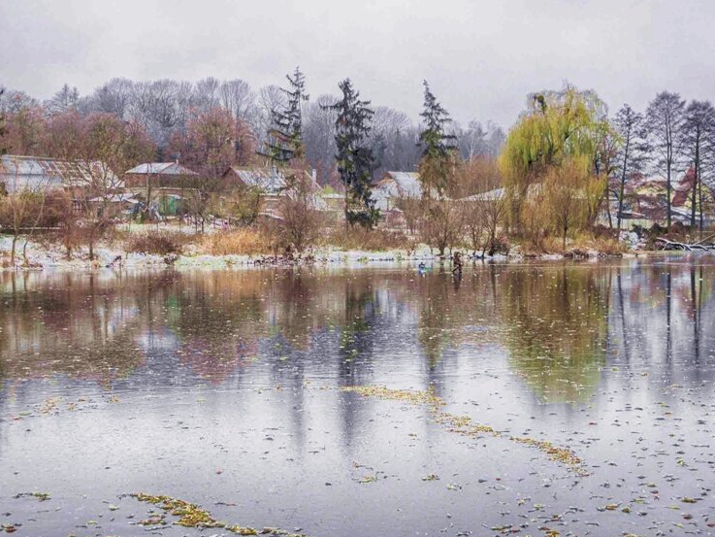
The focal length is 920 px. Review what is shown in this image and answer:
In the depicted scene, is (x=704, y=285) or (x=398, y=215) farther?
(x=398, y=215)

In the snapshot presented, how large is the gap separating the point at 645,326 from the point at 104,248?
41.5 m

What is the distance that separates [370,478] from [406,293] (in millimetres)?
23070

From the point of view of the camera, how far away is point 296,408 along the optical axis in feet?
41.2

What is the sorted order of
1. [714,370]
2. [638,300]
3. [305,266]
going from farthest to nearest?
[305,266] > [638,300] > [714,370]

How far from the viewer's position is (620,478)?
9074 mm

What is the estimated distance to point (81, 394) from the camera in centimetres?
1361

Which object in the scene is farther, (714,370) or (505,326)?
(505,326)

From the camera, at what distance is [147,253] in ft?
183

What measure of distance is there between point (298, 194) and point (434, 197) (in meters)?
10.9

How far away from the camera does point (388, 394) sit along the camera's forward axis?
1346 centimetres

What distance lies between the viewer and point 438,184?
2638 inches

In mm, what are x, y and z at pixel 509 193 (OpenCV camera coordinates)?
(10368, -5082, 62962)

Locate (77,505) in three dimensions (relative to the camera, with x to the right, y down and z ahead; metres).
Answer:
(-2.58, 2.18, 8.48)

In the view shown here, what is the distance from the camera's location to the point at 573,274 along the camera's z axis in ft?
143

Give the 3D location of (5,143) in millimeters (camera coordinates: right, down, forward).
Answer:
(-30226, -10736, 79776)

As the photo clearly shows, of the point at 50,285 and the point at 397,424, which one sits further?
the point at 50,285

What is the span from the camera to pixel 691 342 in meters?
18.6

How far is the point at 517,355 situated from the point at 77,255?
42.1 m

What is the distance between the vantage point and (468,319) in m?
23.3

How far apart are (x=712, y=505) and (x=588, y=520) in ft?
4.08

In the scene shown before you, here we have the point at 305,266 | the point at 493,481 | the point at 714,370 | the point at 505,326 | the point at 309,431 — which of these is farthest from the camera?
the point at 305,266

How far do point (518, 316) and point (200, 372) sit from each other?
11016 mm
